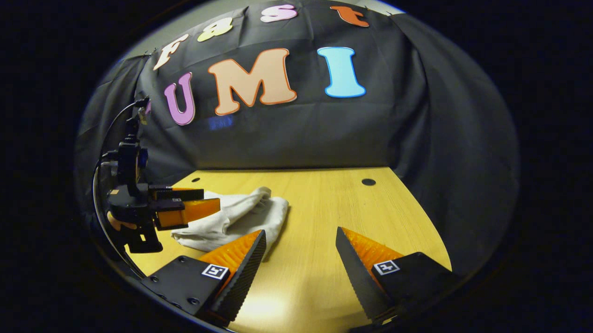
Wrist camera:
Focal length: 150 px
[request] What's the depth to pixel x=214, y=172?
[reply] Approx. 32.8 in.
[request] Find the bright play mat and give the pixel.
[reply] Not found.
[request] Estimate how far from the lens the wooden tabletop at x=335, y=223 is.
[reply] Approx. 13.8 in.
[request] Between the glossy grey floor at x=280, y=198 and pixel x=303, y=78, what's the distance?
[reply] Not visible.
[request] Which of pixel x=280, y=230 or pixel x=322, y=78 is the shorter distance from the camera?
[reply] Pixel x=280, y=230.
